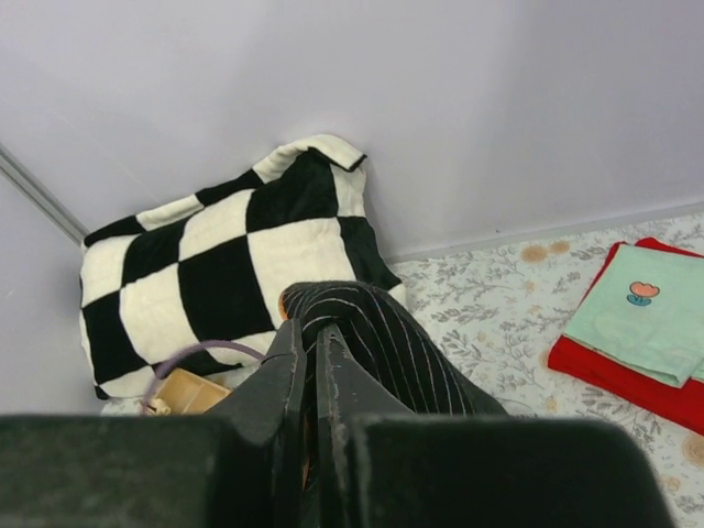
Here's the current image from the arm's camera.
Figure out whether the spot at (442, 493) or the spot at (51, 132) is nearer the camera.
spot at (442, 493)
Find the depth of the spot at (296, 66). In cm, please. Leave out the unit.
68.6
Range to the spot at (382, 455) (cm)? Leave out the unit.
3.3
